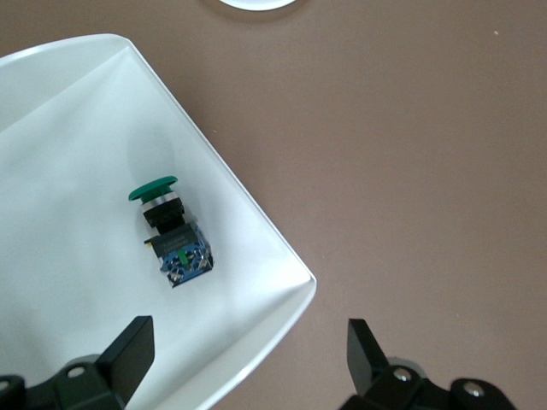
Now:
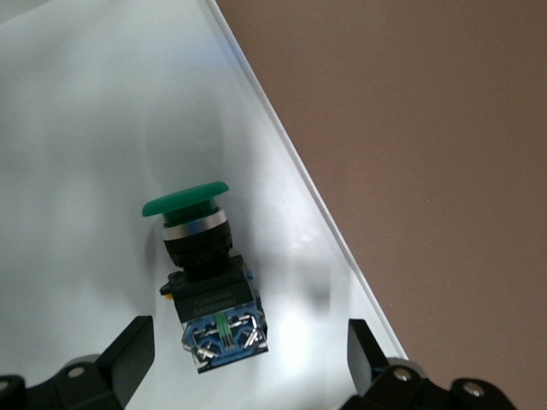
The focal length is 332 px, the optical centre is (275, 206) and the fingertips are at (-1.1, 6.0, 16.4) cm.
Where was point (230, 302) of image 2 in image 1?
[184, 242]
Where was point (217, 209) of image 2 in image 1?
[171, 191]
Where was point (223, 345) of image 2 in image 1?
[185, 269]
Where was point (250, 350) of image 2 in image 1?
[201, 270]
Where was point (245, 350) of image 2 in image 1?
[198, 270]
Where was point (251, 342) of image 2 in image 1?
[201, 266]
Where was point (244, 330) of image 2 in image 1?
[196, 260]
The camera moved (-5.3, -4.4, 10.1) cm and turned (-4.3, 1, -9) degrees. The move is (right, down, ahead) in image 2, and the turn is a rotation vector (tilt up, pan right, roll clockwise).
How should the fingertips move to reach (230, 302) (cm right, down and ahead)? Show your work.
Same point in image 1: (184, 242)
Lens distortion: small
Corrected for the turn = (184, 242) rotated by (4.3, -1, 9) degrees = (176, 202)
Parallax in y = 202 − 302 = -100 px
Pixels from centre = 202 − 206 = -4 px
Depth = (focal length × move down − pixels from centre × move ahead) / parallax = (332 × (-4.4) − (-4) × 10.1) / (-100) = (-1460.8 − (-40.4)) / (-100) = -1420.4 / (-100) = 14.2 cm
Right of the camera = (x − centre x) × depth / focal length = (230 − 275) × 14.2 / 332 = -1.9 cm
Down from the camera = (y − centre y) × depth / focal length = (302 − 206) × 14.2 / 332 = 4.1 cm
Offset = (right, down, depth) − fingertips = (-1.9, 4.1, 14.2) − (-1.1, 6.0, 16.4) = (-0.8, -1.9, -2.2) cm
Would closing now pinch that exact spot? no
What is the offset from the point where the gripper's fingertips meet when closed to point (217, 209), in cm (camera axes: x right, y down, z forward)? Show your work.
Same point in image 1: (171, 191)
Lens distortion: small
Corrected for the turn = (171, 191) rotated by (4.3, -1, 9) degrees = (169, 149)
Parallax in y = 149 − 209 = -60 px
Pixels from centre = 149 − 206 = -57 px
Depth = (focal length × move down − pixels from centre × move ahead) / parallax = (332 × (-4.4) − (-57) × 10.1) / (-60) = (-1460.8 − (-575.7)) / (-60) = -885.1 / (-60) = 14.8 cm
Right of the camera = (x − centre x) × depth / focal length = (217 − 275) × 14.8 / 332 = -2.6 cm
Down from the camera = (y − centre y) × depth / focal length = (209 − 206) × 14.8 / 332 = 0.1 cm
Offset = (right, down, depth) − fingertips = (-2.6, 0.1, 14.8) − (-1.1, 6.0, 16.4) = (-1.5, -5.9, -1.6) cm
Would closing now pinch that exact spot? no
